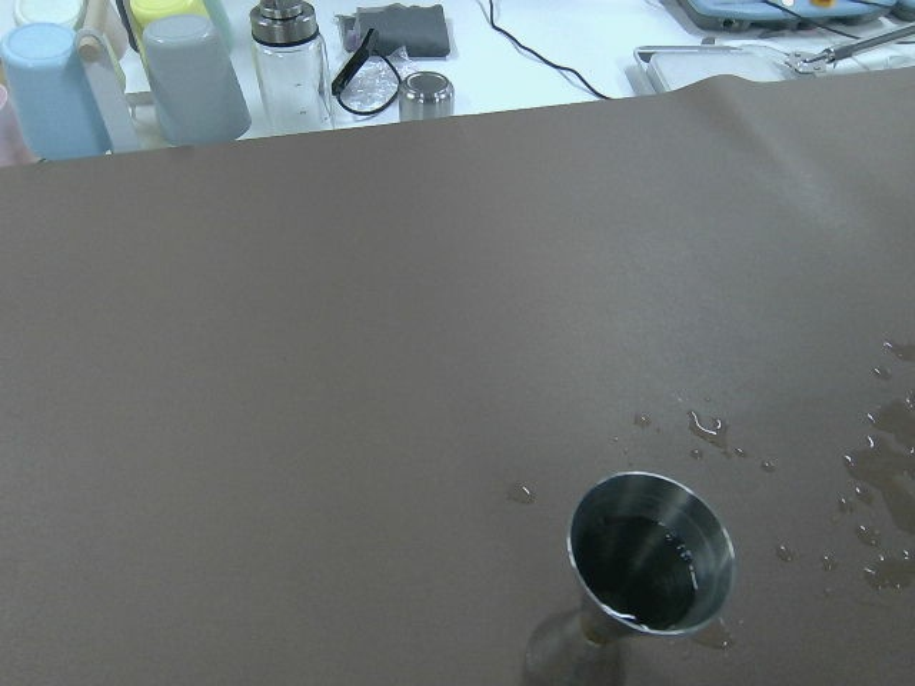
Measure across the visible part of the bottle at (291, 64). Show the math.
Actual size ≈ 5.5 cm
Edges: (256, 69), (326, 61)
Size in the image = √((326 − 256)² + (69 − 61)²) = 70 px
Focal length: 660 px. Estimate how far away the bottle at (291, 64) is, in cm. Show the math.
Depth = focal length × actual size / size in the image = 660 × 5.5 / 70 = 51.9 cm
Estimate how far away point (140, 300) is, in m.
0.394
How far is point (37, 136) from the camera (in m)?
0.509
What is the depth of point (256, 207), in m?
0.453
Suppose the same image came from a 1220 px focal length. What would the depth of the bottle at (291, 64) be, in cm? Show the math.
Depth = focal length × actual size / size in the image = 1220 × 5.5 / 70 = 95.9 cm
